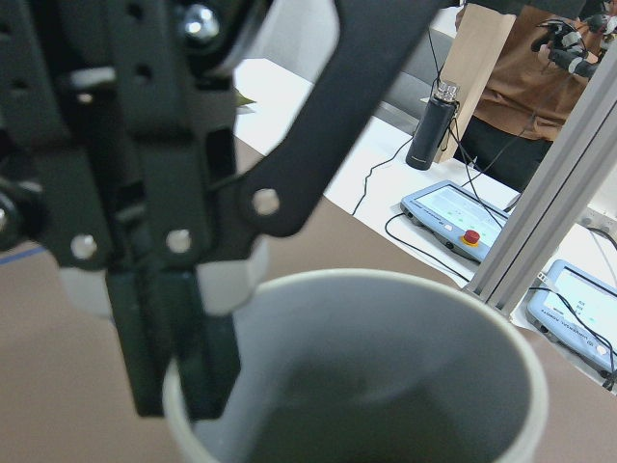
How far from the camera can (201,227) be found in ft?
0.29

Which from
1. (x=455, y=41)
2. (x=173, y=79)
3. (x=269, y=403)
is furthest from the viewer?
(x=455, y=41)

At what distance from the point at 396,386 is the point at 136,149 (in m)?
0.11

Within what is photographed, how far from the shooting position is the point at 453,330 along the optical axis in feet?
0.42

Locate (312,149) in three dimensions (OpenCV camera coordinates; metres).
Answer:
(0.001, -0.014, 0.079)

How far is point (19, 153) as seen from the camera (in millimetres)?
86

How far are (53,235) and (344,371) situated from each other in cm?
10.0

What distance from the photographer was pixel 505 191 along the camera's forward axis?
1.19 metres

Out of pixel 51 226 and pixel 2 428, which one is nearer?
pixel 51 226

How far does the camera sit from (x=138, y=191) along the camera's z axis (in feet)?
0.30

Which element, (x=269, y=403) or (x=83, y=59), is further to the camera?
(x=269, y=403)

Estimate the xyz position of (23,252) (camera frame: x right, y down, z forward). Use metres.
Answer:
(-0.328, 0.025, 0.511)

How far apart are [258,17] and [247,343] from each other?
0.09 metres

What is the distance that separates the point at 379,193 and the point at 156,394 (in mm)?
963

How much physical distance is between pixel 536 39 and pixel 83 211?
1.53 metres

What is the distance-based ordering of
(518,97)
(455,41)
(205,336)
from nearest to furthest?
(205,336), (455,41), (518,97)

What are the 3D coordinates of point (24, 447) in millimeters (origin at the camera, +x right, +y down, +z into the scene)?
(-224, 170, 348)

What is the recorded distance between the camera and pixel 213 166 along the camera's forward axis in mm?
95

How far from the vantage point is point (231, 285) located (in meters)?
0.09

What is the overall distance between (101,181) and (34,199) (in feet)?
0.04

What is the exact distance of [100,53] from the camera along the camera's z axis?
0.08 m

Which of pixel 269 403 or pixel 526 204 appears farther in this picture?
pixel 526 204

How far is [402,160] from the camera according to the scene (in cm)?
121.5
